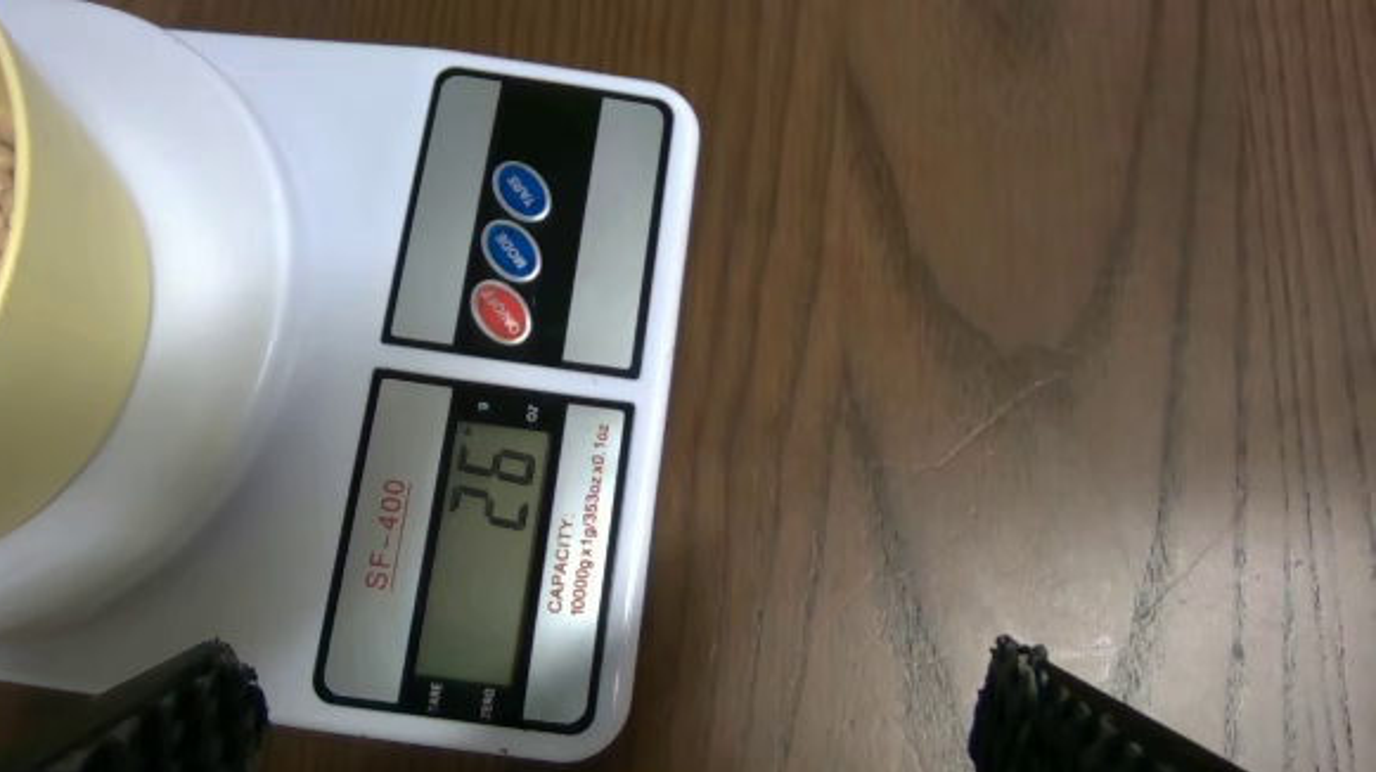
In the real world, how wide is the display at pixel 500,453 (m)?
0.020 metres.
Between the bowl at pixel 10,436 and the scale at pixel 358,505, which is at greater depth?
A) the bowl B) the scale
B) the scale
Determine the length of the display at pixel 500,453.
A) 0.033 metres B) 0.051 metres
B) 0.051 metres
